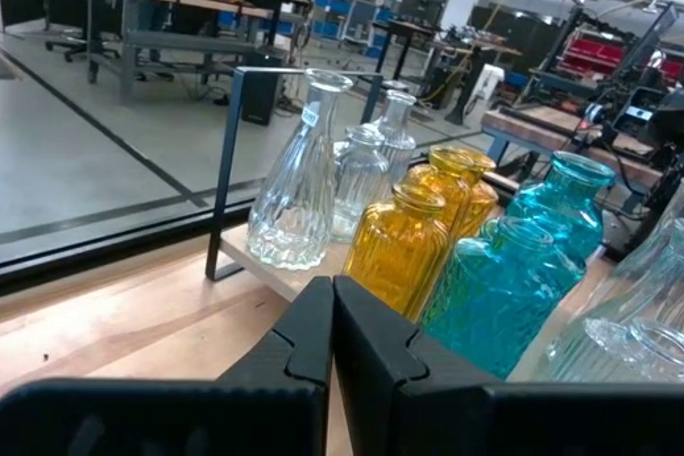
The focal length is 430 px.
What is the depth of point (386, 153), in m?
0.397
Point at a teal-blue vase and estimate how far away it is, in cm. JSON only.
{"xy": [502, 286], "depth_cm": 22.8}
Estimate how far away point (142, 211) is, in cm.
202.7
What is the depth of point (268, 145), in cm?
326.4
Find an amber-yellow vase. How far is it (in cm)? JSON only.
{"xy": [401, 243], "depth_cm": 26.9}
